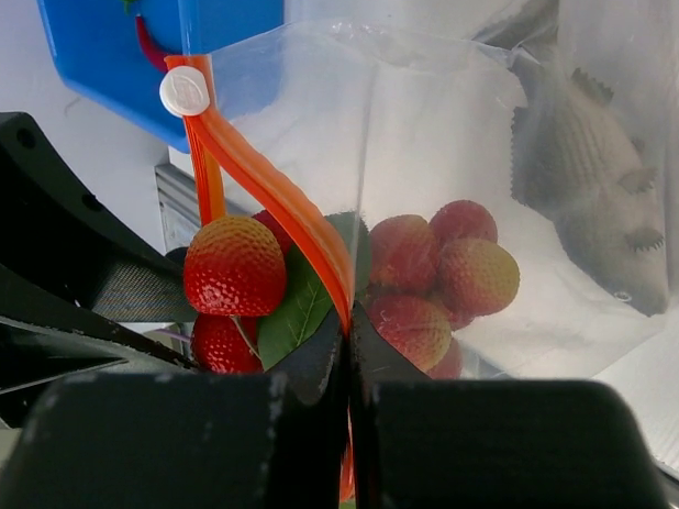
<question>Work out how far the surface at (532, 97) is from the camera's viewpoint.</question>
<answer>11.5in</answer>
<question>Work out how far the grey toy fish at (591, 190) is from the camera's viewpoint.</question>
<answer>11.0in</answer>
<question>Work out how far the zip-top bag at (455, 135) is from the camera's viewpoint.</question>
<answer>13.6in</answer>
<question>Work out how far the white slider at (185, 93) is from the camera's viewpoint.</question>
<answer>5.4in</answer>
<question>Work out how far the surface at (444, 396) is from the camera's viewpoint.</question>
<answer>1.3in</answer>
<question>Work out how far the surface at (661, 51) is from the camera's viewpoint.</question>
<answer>9.4in</answer>
